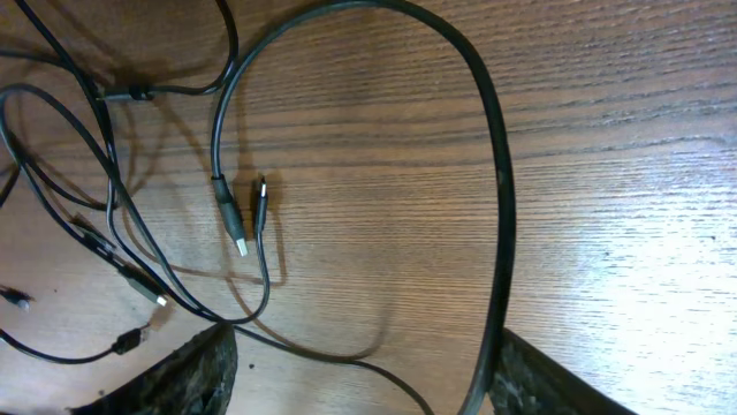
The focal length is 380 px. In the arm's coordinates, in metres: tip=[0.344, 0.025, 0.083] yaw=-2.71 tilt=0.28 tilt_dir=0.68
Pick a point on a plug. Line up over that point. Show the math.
Plug: pixel (226, 202)
Where the gripper would land: (419, 191)
Error right in the image ≈ -0.100 m
Error up in the image ≈ -0.017 m
Image right, in the arm's axes = (cos(yaw), sin(yaw)) = (cos(-2.71), sin(-2.71)) = (-0.908, -0.418)
Image up, in the arm's axes = (-sin(yaw), cos(yaw)) = (0.418, -0.908)
Move = error right × image right + error up × image up = -0.100 × (-0.908, -0.418) + (-0.017) × (0.418, -0.908) = (0.084, 0.057) m
Target = tip + move = (0.344, 0.025) + (0.084, 0.057) = (0.428, 0.082) m
Distance to move = √(0.084² + 0.057²) = 0.102 m
Lined up already (within 0.02 m)? 0.102 ≥ 0.02, so no
